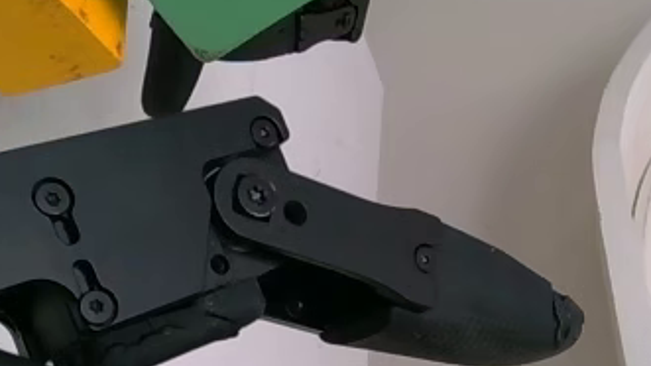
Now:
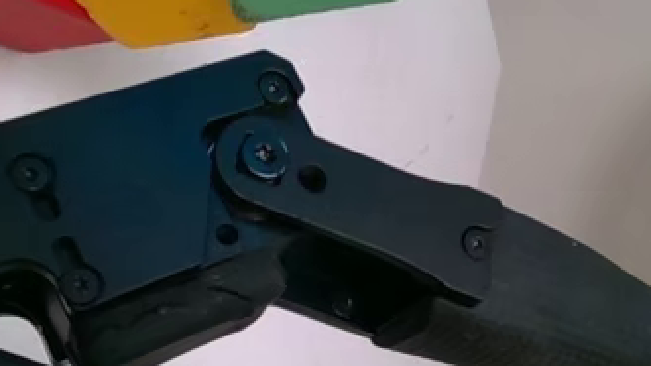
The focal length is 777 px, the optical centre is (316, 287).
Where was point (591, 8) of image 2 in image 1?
[463, 28]
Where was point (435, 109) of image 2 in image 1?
[323, 134]
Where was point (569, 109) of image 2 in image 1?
[454, 123]
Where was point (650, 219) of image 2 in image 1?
[540, 218]
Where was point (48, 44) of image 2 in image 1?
out of view
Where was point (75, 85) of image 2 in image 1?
out of view
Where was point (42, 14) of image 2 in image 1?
out of view
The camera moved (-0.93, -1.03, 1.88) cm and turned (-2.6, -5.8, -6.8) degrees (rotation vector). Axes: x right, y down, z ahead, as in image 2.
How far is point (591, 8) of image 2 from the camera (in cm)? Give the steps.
In image 1: (463, 28)
Lens distortion: small
Without the rotation = (463, 28) rotated by (2.6, 5.8, 6.8) degrees = (583, 6)
Parallax in x = 583 − 591 = -8 px, too small to triangulate
Depth ≈ 130.1 cm
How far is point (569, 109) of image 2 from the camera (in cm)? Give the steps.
In image 1: (454, 123)
Lens distortion: small
Without the rotation = (454, 123) rotated by (2.6, 5.8, 6.8) degrees = (560, 104)
Parallax in x = 560 − 569 = -9 px, too small to triangulate
Depth ≈ 119.8 cm
